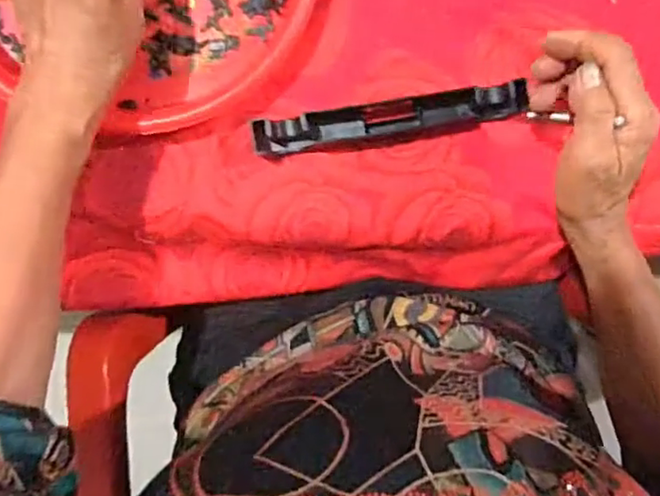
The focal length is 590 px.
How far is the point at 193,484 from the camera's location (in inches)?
11.09

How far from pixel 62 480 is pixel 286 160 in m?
0.235

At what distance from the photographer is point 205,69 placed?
16.63 inches

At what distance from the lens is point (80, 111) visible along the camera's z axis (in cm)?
35.5

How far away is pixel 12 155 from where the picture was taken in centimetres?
35.0

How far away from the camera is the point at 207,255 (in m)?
0.482

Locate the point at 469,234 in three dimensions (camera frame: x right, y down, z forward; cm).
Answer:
(10.5, -1.1, 43.2)

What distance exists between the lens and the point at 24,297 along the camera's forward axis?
0.361 m

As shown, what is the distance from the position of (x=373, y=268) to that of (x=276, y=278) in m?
0.080

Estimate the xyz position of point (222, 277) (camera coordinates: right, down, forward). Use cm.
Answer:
(-8.3, 2.1, 48.8)

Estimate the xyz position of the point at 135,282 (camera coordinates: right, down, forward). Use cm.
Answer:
(-14.3, 2.4, 46.7)

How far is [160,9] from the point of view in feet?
1.383

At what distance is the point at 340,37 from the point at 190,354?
0.998 ft

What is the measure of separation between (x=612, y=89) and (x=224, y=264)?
315mm

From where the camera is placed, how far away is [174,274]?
47.4 centimetres

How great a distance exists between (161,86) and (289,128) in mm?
94

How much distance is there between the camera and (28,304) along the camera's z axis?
0.365 metres
